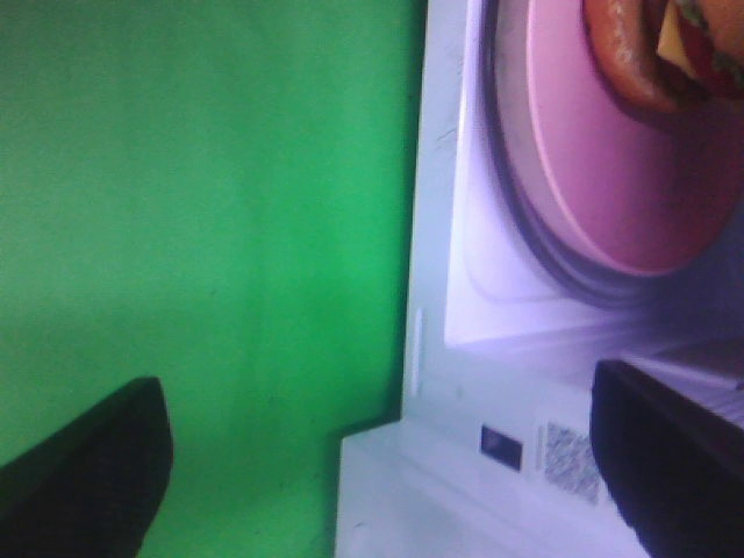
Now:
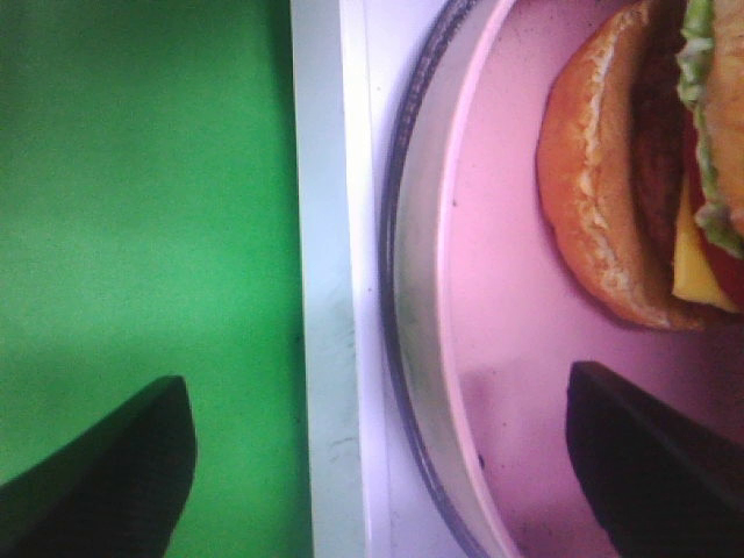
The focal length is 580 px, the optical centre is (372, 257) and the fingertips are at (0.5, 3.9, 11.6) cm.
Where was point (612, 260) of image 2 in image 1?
[623, 39]
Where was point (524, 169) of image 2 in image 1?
out of view
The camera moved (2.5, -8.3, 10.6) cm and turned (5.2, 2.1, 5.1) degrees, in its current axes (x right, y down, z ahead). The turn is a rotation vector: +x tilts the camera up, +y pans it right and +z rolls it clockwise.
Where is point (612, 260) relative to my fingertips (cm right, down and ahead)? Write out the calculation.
In image 1: (623, 39)
Lens distortion: small
With the camera's turn undone = (623, 39) rotated by (-5.2, -2.1, -5.1) degrees = (574, 80)
Shift in y = 80 − 260 = -180 px
Pixels from centre = 80 − 257 = -177 px
Depth = (focal length × move down − pixels from centre × move ahead) / shift = (580 × (-8.3) − (-177) × 10.6) / (-180) = (-4814 − (-1876.2)) / (-180) = -2937.8 / (-180) = 16.3 cm
Right of the camera = (x − centre x) × depth / focal length = (612 − 372) × 16.3 / 580 = 6.7 cm
Down from the camera = (y − centre y) × depth / focal length = (260 − 257) × 16.3 / 580 = 0.1 cm
From the fingertips = (right, down, depth) − fingertips = (6.7, 0.1, 16.3) − (0.5, 3.9, 11.6) = (6.2, -3.8, 4.7) cm
Between the fingers? no
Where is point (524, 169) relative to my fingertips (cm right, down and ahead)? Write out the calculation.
In image 1: out of view, so can't triangulate
Depth ≈ 17.5 cm
Right of the camera = (x − centre x) × depth / focal length = (524 − 372) × 17.5 / 580 = 4.6 cm
Down from the camera = (y − centre y) × depth / focal length = (169 − 257) × 17.5 / 580 = -2.7 cm
From the fingertips = (right, down, depth) − fingertips = (4.6, -2.7, 17.5) − (0.5, 3.9, 11.6) = (4.1, -6.6, 5.9) cm
Between the fingers? no
